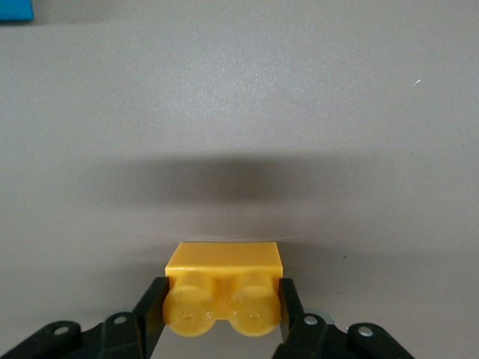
Check whether the width of the yellow block is under 0.12 m. (yes/no)
Answer:
yes
Range to the yellow block in metres?
Answer:
The distance between the lens and the yellow block is 0.155 m.
